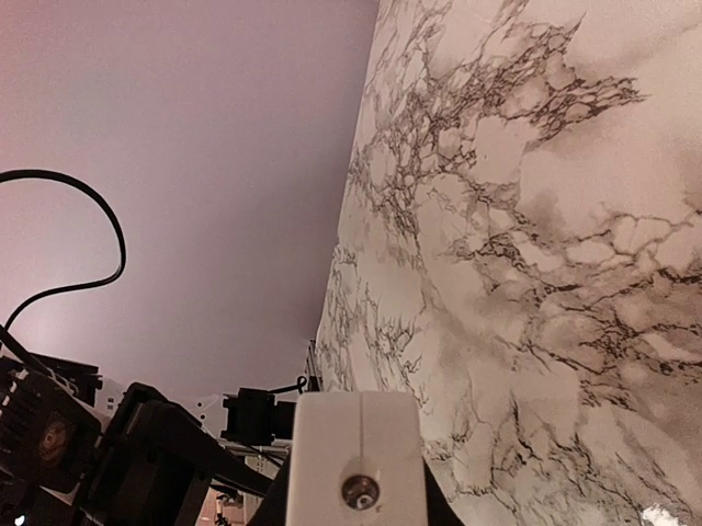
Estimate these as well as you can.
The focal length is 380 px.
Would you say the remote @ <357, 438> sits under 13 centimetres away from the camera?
Yes.
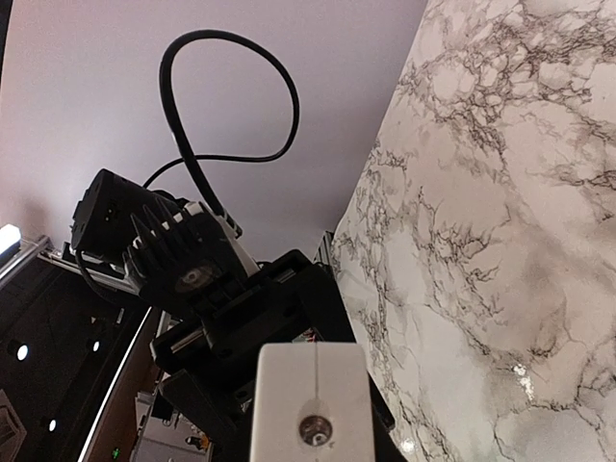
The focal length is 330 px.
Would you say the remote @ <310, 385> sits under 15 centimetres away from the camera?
Yes.
